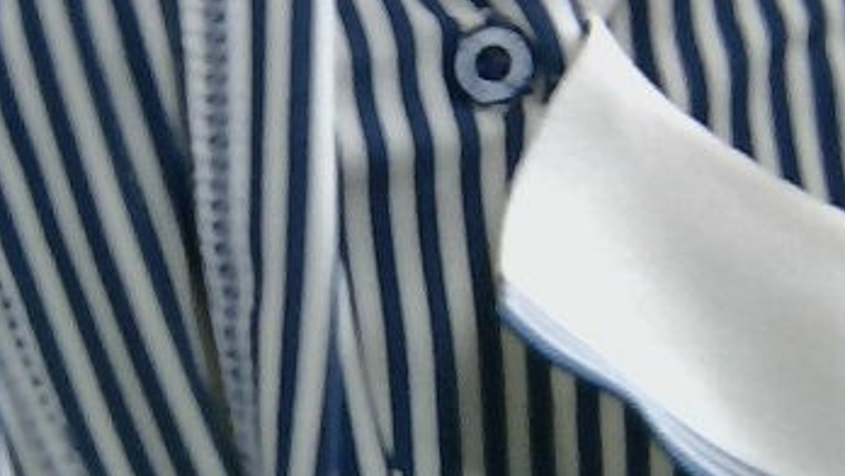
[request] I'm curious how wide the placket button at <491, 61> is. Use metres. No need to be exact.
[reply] 0.01 metres, roughly.
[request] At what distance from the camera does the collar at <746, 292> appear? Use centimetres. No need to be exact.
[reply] The depth is 14 centimetres.
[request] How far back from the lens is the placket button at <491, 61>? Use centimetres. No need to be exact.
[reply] It's about 15 centimetres away.
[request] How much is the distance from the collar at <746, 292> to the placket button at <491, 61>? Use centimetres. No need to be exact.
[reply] Straight line: 4 centimetres.
